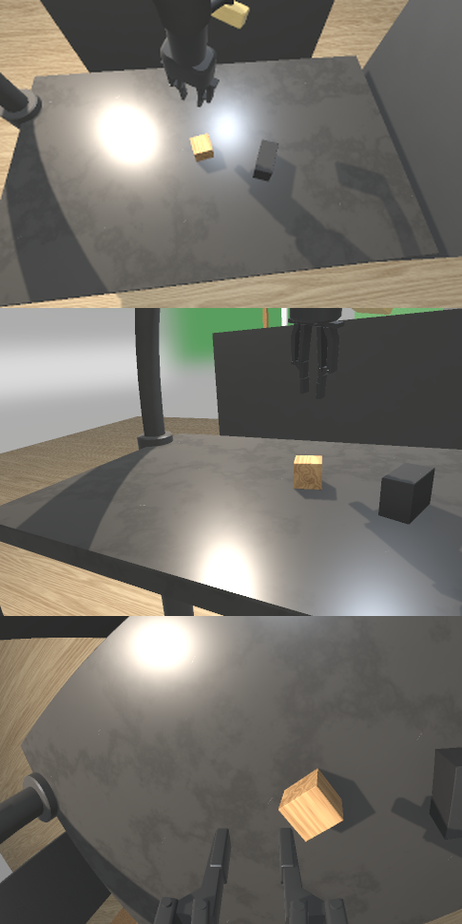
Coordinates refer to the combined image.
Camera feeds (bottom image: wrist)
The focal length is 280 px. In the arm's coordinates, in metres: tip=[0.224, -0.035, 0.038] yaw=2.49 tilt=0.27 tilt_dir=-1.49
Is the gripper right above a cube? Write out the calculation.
Cube: at (311, 805)
Where the gripper would land: (287, 758)
Offset right in the image ≈ 0.026 m
Offset up in the image ≈ -0.028 m
Image right, in the arm's axes = (cos(yaw), sin(yaw)) = (cos(2.49), sin(2.49)) = (-0.795, 0.606)
Image up, in the arm's axes = (-sin(yaw), cos(yaw)) = (-0.606, -0.795)
Move = offset right × image right + offset up × image up = 0.026 × (-0.795, 0.606) + (-0.028) × (-0.606, -0.795) = (-0.004, 0.038) m
New position = tip + move = (0.224, -0.035) + (-0.004, 0.038) = (0.220, 0.003) m
Length of the move = √((-0.004)² + 0.038²) = 0.038 m
Lined up (within 0.02 m)? 0.038 ≥ 0.02, so no
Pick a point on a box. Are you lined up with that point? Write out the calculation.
Box: at (458, 791)
Where the gripper would land: (287, 758)
Offset right in the image ≈ 0.152 m
Offset up in the image ≈ -0.007 m
Image right, in the arm's axes = (cos(yaw), sin(yaw)) = (cos(2.49), sin(2.49)) = (-0.795, 0.606)
Image up, in the arm's axes = (-sin(yaw), cos(yaw)) = (-0.606, -0.795)
Move = offset right × image right + offset up × image up = 0.152 × (-0.795, 0.606) + (-0.007) × (-0.606, -0.795) = (-0.117, 0.098) m
New position = tip + move = (0.224, -0.035) + (-0.117, 0.098) = (0.107, 0.063) m
Length of the move = √((-0.117)² + 0.098²) = 0.153 m
Lined up (within 0.02 m)? 0.153 ≥ 0.02, so no
